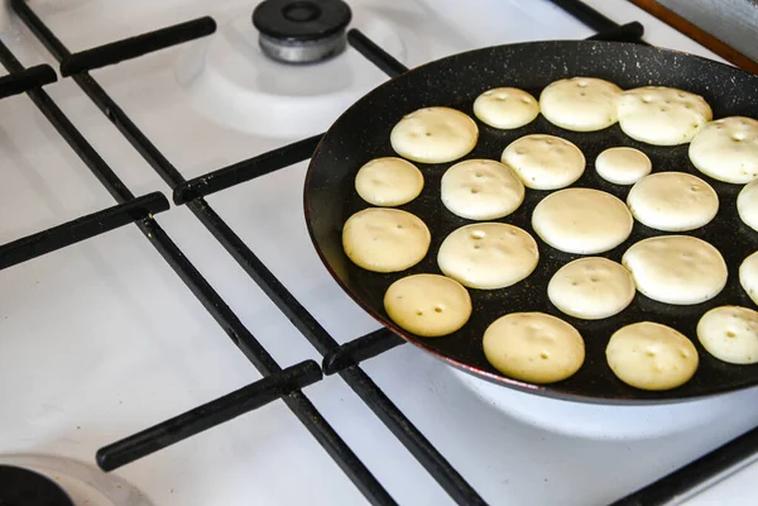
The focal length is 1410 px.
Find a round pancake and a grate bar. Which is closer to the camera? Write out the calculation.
Round pancake: pixel (676, 268), depth ~ 80.1 cm
Grate bar: pixel (207, 416), depth ~ 70.3 cm
Comparison: 70.3 < 80.1
Closer: grate bar
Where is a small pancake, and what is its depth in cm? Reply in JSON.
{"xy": [488, 256], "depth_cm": 81.2}
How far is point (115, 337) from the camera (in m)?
0.790
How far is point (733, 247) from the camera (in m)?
0.829
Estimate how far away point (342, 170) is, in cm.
87.8
